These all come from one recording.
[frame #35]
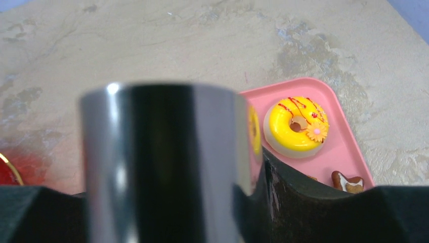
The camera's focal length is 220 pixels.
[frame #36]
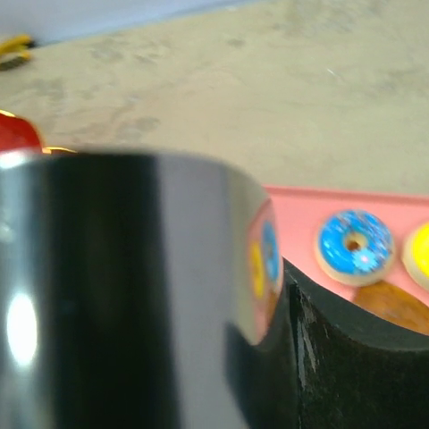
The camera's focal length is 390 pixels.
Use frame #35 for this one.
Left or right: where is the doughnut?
right
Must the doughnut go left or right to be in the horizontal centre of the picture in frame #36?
left
